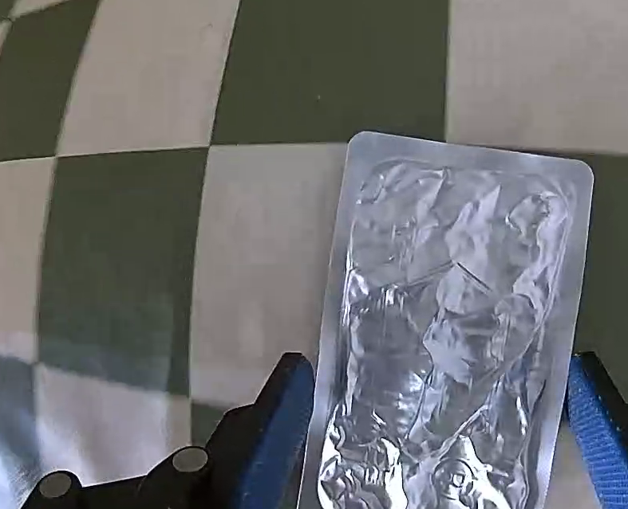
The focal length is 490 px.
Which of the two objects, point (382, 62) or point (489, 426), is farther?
point (382, 62)

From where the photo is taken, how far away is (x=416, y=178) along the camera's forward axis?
0.119 m

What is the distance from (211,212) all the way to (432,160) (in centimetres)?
6.8

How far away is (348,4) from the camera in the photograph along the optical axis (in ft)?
0.477

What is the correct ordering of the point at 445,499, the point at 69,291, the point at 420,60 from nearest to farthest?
the point at 445,499
the point at 420,60
the point at 69,291

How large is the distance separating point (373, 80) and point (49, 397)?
15.7 cm

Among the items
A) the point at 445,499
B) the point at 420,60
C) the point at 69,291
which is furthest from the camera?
the point at 69,291

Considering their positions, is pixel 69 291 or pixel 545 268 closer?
pixel 545 268

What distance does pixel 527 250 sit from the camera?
0.359 feet

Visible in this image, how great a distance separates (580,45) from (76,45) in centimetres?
19.2

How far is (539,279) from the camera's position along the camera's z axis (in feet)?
0.354

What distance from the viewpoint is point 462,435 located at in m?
0.108

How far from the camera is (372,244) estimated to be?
0.119m

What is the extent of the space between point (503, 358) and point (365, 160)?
60 millimetres

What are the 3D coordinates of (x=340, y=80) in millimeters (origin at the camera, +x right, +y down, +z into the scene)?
(6, -52, 142)

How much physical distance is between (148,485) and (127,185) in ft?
0.354

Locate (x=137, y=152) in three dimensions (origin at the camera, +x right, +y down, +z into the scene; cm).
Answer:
(-6.1, -3.3, 15.9)

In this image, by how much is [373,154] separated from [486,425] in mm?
73

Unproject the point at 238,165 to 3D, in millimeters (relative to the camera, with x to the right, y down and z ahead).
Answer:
(-23, -26, 147)

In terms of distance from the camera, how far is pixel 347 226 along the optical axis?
122 millimetres

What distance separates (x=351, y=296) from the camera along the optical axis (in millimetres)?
120

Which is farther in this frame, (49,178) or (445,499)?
(49,178)

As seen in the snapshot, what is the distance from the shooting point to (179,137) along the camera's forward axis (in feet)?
0.507
